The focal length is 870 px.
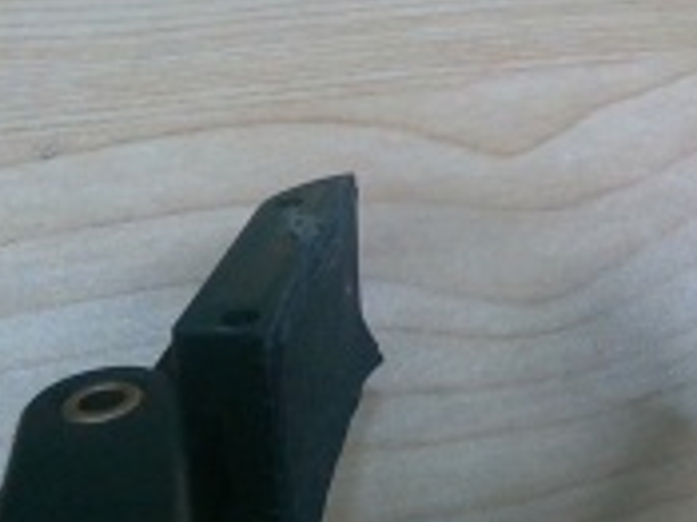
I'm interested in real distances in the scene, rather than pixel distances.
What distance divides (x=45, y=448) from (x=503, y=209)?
0.251 feet

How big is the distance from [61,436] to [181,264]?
0.183ft

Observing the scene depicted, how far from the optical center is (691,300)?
4.63 inches

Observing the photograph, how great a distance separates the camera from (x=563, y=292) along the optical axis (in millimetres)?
119

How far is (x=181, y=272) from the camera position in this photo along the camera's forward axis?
0.398ft

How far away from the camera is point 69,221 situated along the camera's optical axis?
0.12 m

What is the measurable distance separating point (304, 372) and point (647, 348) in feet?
0.19

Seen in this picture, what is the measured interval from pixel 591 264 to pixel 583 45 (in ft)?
0.14

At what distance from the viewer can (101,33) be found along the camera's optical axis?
141 millimetres

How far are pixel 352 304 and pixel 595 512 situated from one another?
4.2 centimetres

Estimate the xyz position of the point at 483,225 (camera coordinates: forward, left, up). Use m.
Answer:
(0.124, -0.020, 0.005)

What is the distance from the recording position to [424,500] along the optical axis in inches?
4.17

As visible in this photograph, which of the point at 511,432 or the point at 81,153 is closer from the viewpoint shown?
the point at 511,432

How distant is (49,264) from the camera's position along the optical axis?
4.81 inches

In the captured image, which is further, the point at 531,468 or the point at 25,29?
the point at 25,29

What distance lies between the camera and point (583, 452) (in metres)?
0.11

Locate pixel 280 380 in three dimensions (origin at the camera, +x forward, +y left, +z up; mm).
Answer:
(72, 5, -10)

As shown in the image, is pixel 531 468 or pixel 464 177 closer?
pixel 531 468

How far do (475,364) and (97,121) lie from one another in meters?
0.07

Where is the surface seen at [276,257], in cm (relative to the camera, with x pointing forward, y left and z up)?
(8.1, 0.6, 0.0)

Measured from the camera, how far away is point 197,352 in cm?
7.2
